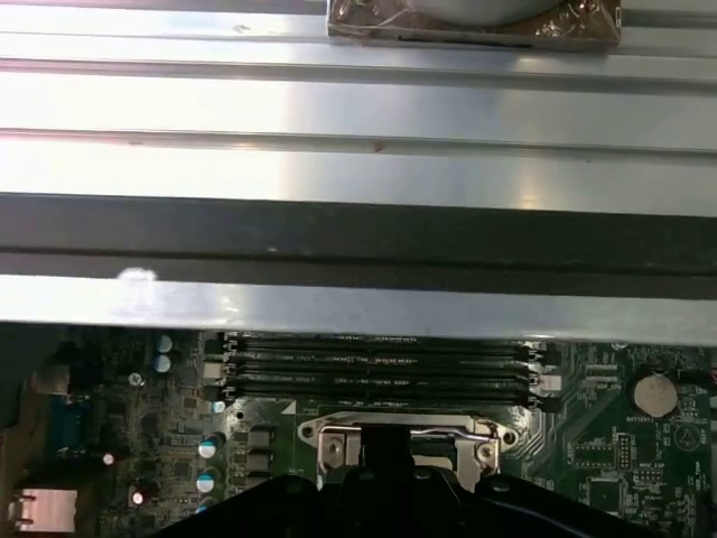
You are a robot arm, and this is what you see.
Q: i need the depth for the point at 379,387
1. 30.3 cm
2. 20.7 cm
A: 2
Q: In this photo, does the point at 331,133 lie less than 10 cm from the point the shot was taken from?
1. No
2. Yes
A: 1
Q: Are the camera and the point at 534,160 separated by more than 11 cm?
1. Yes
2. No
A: 1
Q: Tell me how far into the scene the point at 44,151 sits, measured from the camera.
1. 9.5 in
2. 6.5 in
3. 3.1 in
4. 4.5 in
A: 1
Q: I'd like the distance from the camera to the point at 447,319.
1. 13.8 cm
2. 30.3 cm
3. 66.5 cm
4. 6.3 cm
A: 4
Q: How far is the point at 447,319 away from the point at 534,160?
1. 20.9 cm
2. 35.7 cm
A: 1
